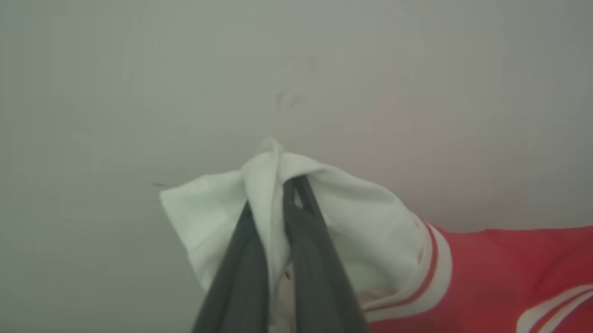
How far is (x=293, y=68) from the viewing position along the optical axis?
237mm

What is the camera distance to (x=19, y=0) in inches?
7.86

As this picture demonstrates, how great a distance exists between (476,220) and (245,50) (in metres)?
0.29

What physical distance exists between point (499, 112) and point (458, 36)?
0.277 feet

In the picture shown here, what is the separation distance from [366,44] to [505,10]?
0.382 ft

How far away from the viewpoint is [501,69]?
0.810ft

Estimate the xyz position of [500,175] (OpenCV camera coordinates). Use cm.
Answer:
(20.2, 0.8, 29.6)

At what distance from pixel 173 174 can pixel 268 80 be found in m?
0.12

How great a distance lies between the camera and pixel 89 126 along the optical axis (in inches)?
9.79

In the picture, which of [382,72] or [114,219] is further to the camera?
[114,219]

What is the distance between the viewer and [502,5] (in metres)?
0.23

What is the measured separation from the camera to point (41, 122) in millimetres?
244

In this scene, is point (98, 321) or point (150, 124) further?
point (98, 321)

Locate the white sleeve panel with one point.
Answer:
(355, 224)

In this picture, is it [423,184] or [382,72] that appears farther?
[423,184]

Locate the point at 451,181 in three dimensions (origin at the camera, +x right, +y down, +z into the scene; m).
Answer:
(0.152, 0.014, 0.296)

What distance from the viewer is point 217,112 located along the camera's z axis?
25.0cm

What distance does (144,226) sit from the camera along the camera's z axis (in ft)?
0.99
